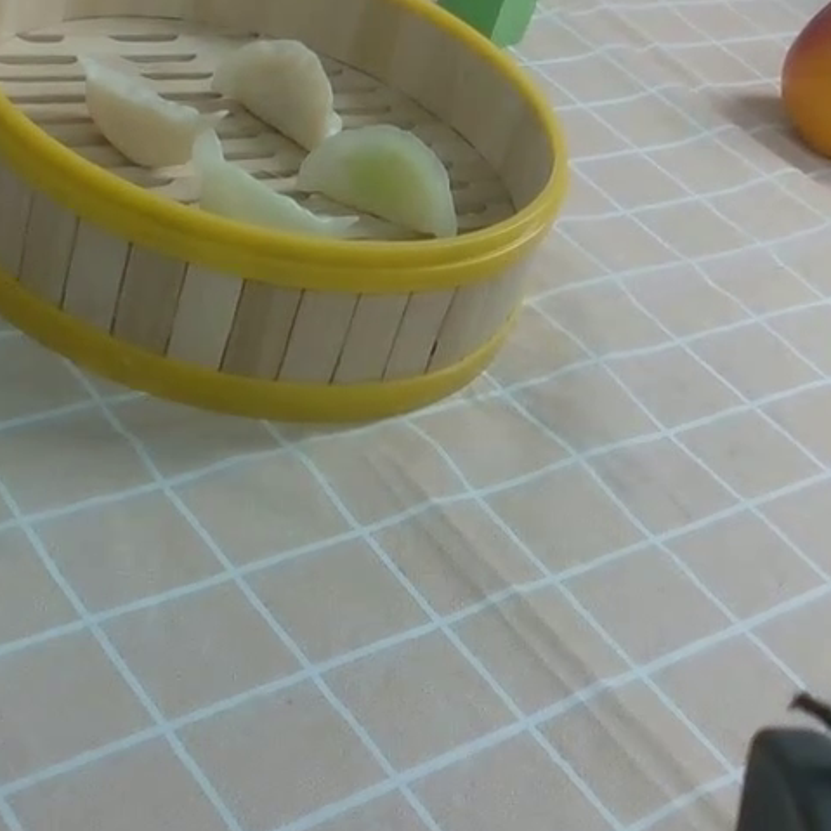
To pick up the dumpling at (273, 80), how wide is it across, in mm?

31

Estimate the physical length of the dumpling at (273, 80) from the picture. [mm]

49

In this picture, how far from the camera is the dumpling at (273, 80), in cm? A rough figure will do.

59

